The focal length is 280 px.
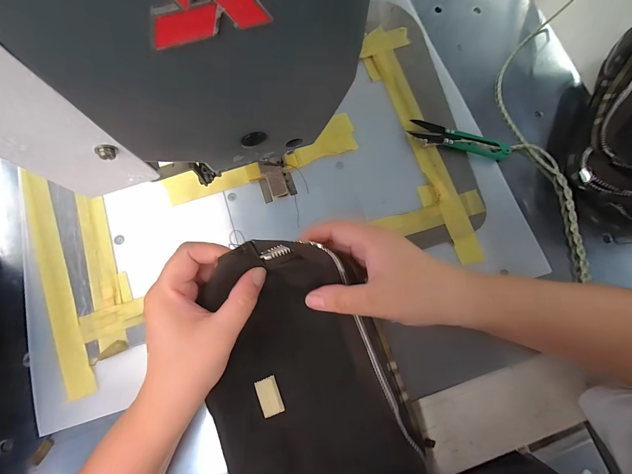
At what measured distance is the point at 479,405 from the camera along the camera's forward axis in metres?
0.26

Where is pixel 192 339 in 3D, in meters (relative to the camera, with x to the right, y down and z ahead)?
(-0.081, 0.067, 0.182)

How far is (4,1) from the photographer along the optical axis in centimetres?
7.5

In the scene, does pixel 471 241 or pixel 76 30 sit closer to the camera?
pixel 76 30

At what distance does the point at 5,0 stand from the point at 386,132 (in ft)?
0.92

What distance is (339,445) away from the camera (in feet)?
0.76

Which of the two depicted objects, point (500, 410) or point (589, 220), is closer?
point (500, 410)

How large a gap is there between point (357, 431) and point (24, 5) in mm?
296

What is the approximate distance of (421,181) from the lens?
0.29m

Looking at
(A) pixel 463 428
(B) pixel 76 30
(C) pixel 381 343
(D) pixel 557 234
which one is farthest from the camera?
(D) pixel 557 234

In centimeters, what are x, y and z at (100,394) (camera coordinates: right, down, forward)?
(-19.1, 13.9, 24.7)

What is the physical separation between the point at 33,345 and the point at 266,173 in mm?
262

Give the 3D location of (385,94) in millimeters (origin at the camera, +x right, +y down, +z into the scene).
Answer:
(78, -160, 312)

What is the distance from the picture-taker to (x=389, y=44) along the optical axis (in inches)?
12.71

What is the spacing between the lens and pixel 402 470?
218 millimetres

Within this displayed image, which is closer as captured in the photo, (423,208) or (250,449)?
(250,449)

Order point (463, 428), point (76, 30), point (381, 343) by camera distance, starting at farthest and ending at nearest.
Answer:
point (463, 428), point (381, 343), point (76, 30)

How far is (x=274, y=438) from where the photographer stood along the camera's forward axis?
0.24m

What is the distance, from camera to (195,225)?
0.28 m

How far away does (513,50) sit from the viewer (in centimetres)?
32.7

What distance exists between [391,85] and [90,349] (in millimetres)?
402

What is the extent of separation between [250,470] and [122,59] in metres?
0.29

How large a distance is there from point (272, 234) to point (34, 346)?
0.769 ft
